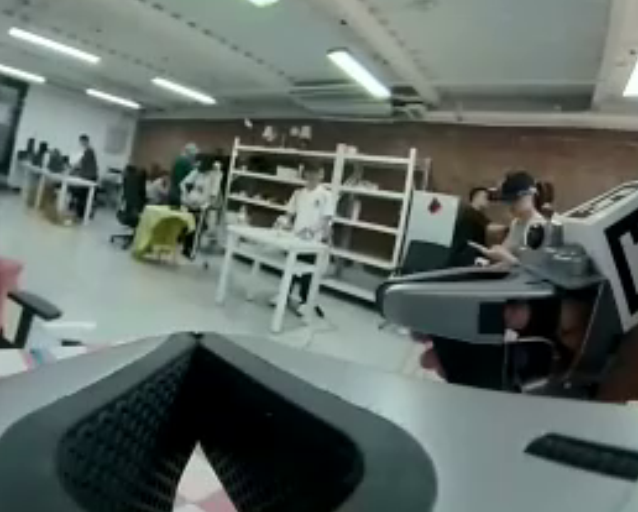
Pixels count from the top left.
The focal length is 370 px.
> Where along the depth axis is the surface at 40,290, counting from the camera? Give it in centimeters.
242
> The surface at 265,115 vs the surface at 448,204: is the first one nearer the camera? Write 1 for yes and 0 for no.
0
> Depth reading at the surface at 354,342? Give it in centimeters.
356
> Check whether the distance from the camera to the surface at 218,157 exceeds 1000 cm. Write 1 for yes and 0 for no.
0
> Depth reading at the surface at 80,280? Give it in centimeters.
291
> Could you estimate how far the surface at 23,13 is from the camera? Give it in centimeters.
288
